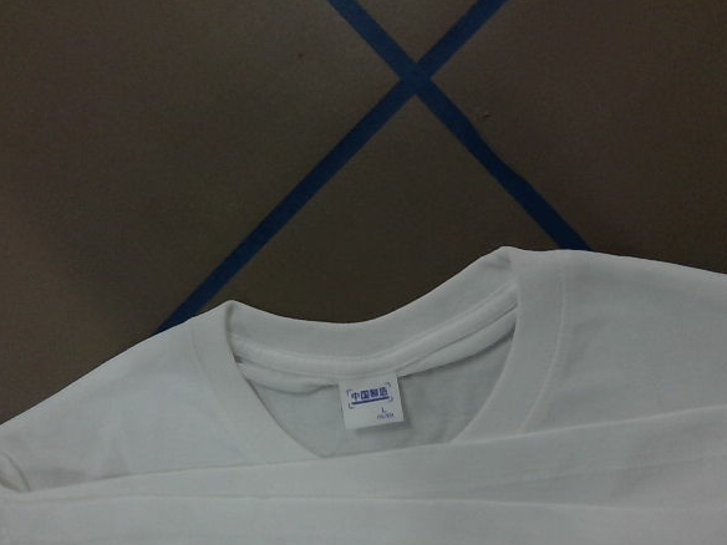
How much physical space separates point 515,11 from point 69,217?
263 millimetres

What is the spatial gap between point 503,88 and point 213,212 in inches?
6.35

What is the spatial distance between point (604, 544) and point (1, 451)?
0.33 metres

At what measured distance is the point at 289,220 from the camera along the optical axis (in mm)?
300

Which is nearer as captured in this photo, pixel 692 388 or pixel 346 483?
pixel 692 388

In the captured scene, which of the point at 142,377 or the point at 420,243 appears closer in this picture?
the point at 420,243

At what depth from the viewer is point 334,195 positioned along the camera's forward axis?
0.29 meters

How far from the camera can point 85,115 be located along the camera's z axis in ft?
1.06

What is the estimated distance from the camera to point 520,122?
0.27 m

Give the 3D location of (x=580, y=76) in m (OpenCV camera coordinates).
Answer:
(0.100, -0.090, 0.264)

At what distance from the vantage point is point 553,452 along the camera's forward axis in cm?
26.8

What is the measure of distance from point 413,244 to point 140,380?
16.3 centimetres

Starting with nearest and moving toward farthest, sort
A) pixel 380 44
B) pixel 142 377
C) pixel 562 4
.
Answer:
pixel 562 4
pixel 380 44
pixel 142 377

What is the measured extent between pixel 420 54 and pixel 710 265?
6.54 inches

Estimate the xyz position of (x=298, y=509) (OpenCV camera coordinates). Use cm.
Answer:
(-3.4, 12.5, 30.4)

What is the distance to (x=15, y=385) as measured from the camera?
342 mm

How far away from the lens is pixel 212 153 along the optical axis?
1.012 ft

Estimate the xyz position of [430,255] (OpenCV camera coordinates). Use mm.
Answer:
(33, -8, 284)

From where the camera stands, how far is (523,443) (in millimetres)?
273

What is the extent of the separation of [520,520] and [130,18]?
33.1cm

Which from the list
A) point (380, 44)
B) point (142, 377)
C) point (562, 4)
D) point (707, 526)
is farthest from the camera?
point (142, 377)

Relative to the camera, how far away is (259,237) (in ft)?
1.00
